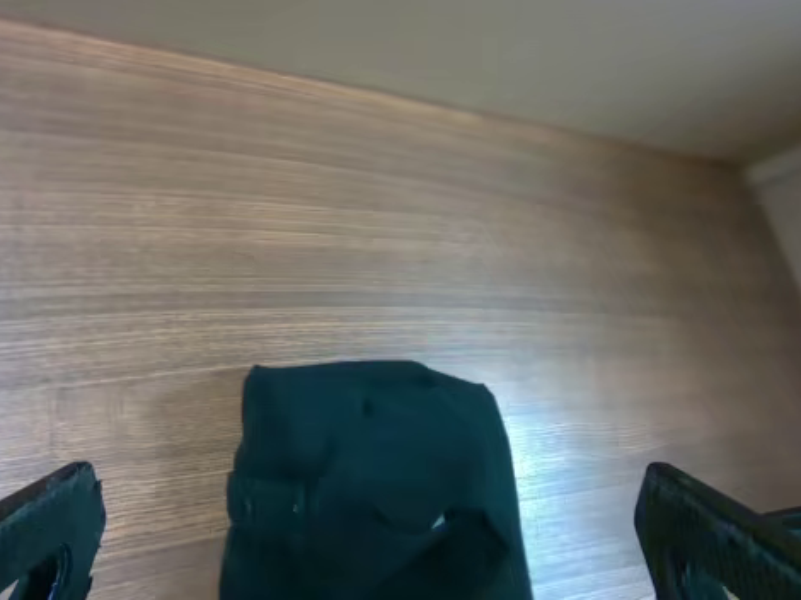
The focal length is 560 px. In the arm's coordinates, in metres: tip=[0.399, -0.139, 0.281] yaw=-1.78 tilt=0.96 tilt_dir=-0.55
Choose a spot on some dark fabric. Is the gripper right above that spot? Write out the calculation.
Dark fabric: at (370, 495)
Spot straight below the gripper: (161, 529)
Error right in the image ≈ 0.126 m
Error up in the image ≈ 0.024 m
Image right, in the arm's axes = (cos(yaw), sin(yaw)) = (cos(-1.78), sin(-1.78)) = (-0.208, -0.978)
Image up, in the arm's axes = (-sin(yaw), cos(yaw)) = (0.978, -0.208)
Move = error right × image right + error up × image up = 0.126 × (-0.208, -0.978) + 0.024 × (0.978, -0.208) = (-0.003, -0.128) m
New position = tip + move = (0.399, -0.139) + (-0.003, -0.128) = (0.396, -0.267) m
Length of the move = √((-0.003)² + (-0.128)²) = 0.128 m
Lined up (within 0.02 m)? 0.128 ≥ 0.02, so no
